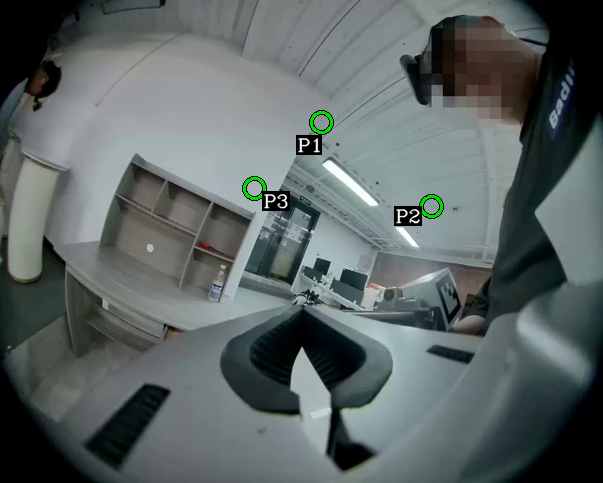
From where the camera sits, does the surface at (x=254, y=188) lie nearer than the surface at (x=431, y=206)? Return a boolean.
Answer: true
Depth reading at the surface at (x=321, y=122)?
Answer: 5.1 feet
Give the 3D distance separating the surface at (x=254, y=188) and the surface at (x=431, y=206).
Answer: 9.8 feet
